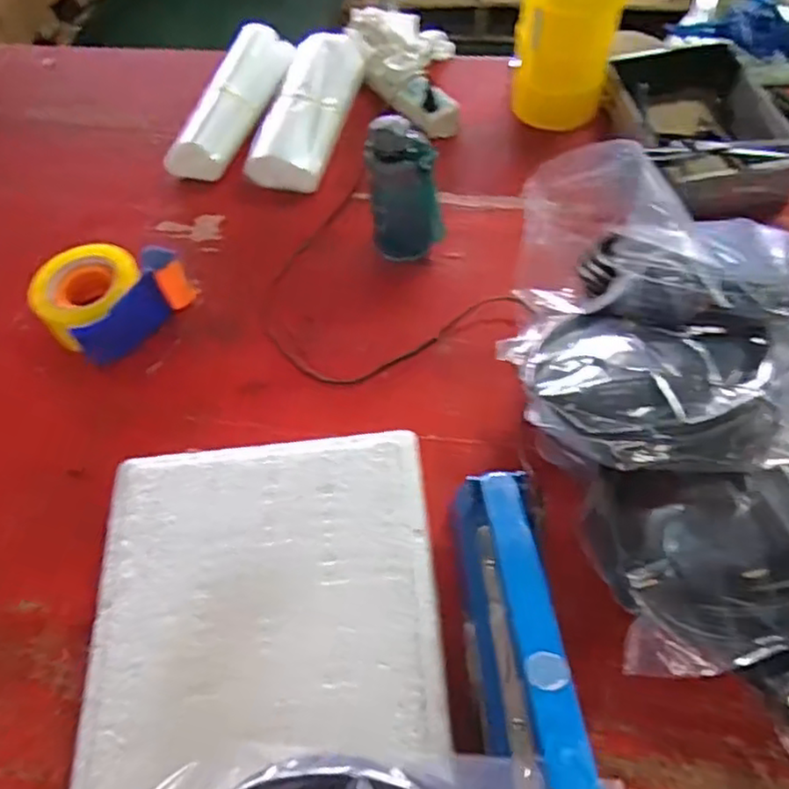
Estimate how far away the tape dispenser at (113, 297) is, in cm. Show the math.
Edges: (59, 341), (172, 250)
Physical size ≈ 17.0 cm
Size in pixels = √((172 − 59)² + (341 − 250)²) = 145 px
Focal length ≈ 690 px
Depth = focal length × physical size / size in pixels = 690 × 17.0 / 145 = 80.9 cm
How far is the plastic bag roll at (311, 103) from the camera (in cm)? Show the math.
Edges: (341, 33), (276, 190)
Physical size ≈ 23.9 cm
Size in pixels = √((341 − 276)² + (190 − 33)²) = 170 px
Depth = focal length × physical size / size in pixels = 690 × 23.9 / 170 = 97.0 cm
